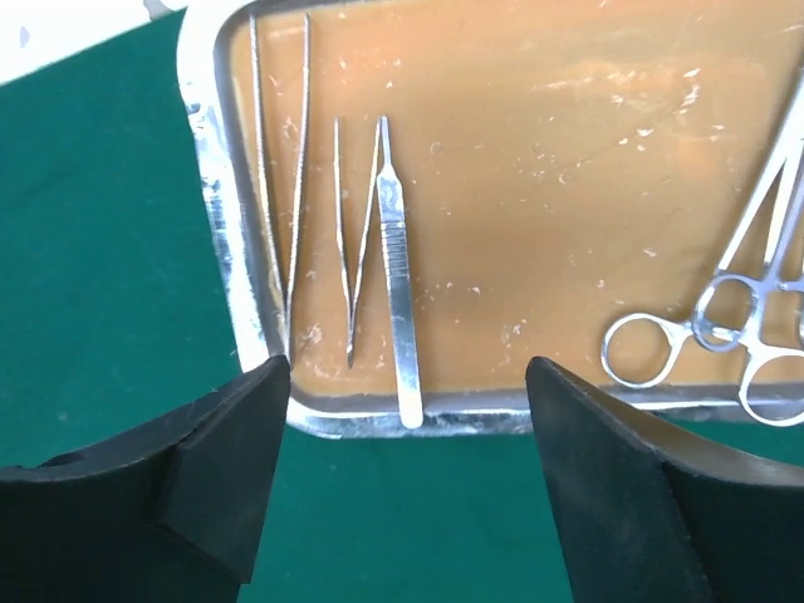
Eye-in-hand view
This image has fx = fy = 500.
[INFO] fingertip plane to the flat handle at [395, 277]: 55 mm
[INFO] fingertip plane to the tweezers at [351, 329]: 47 mm
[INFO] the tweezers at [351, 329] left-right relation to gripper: Left
